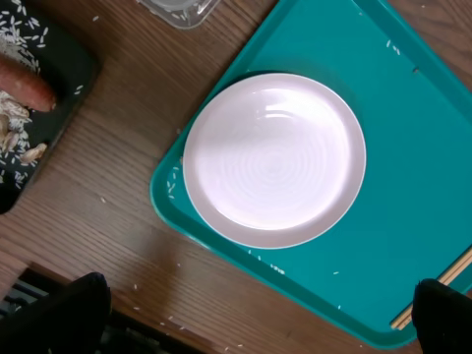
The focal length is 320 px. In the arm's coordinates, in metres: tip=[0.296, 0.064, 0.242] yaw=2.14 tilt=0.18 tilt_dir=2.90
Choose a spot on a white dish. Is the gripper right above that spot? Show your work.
White dish: at (275, 153)
Where the gripper would land: (231, 133)
Error right in the picture ~ 0.046 m
Error up in the picture ~ -0.022 m
Picture right, in the arm's axes = (cos(yaw), sin(yaw)) = (cos(2.14), sin(2.14)) = (-0.539, 0.842)
Picture up, in the arm's axes = (-sin(yaw), cos(yaw)) = (-0.842, -0.539)
Move = error right * picture right + error up * picture up = 0.046 * (-0.539, 0.842) + (-0.022) * (-0.842, -0.539) = (-0.006, 0.051) m
Goal = tip + move = (0.296, 0.064) + (-0.006, 0.051) = (0.290, 0.115) m
Length of the move = sqrt((-0.006)**2 + 0.051**2) = 0.051 m
Lined up (within 0.02 m)? 0.051 >= 0.02, so no
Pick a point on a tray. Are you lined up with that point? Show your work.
Tray: at (452, 172)
Where the gripper would land: (231, 133)
Error right in the picture ~ 0.258 m
Error up in the picture ~ -0.051 m
Picture right, in the arm's axes = (cos(yaw), sin(yaw)) = (cos(2.14), sin(2.14)) = (-0.539, 0.842)
Picture up, in the arm's axes = (-sin(yaw), cos(yaw)) = (-0.842, -0.539)
Move = error right * picture right + error up * picture up = 0.258 * (-0.539, 0.842) + (-0.051) * (-0.842, -0.539) = (-0.096, 0.245) m
Goal = tip + move = (0.296, 0.064) + (-0.096, 0.245) = (0.200, 0.309) m
Length of the move = sqrt((-0.096)**2 + 0.245**2) = 0.263 m
Lined up (within 0.02 m)? 0.263 >= 0.02, so no
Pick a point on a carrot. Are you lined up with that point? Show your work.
Carrot: at (9, 75)
Where the gripper would land: (231, 133)
Error right in the picture ~ -0.181 m
Error up in the picture ~ 0.057 m
Picture right, in the arm's axes = (cos(yaw), sin(yaw)) = (cos(2.14), sin(2.14)) = (-0.539, 0.842)
Picture up, in the arm's axes = (-sin(yaw), cos(yaw)) = (-0.842, -0.539)
Move = error right * picture right + error up * picture up = -0.181 * (-0.539, 0.842) + 0.057 * (-0.842, -0.539) = (0.050, -0.183) m
Goal = tip + move = (0.296, 0.064) + (0.050, -0.183) = (0.346, -0.119) m
Length of the move = sqrt(0.050**2 + (-0.183)**2) = 0.190 m
Lined up (within 0.02 m)? 0.190 >= 0.02, so no
